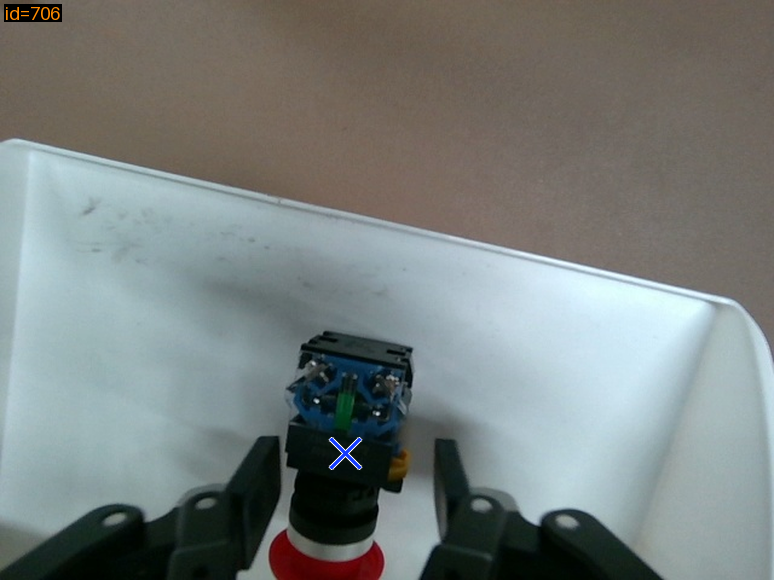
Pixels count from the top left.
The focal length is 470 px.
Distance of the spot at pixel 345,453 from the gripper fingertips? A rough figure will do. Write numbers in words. Three centimetres
